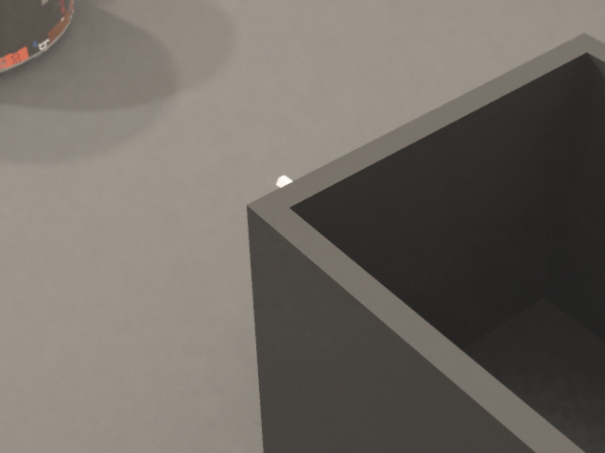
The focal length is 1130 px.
- Give me the range from the camera to the surface at (603, 92). (Unit: m) Number only.
= 0.251
- I'd like the distance from the camera to the surface at (561, 298). (Unit: m) Number only.
= 0.296
- What is the depth value of the surface at (273, 319), in m? Number only.
= 0.227
- What is the distance between the surface at (370, 123) and the surface at (561, 298), measured point to point, in m? Number only.
= 0.099
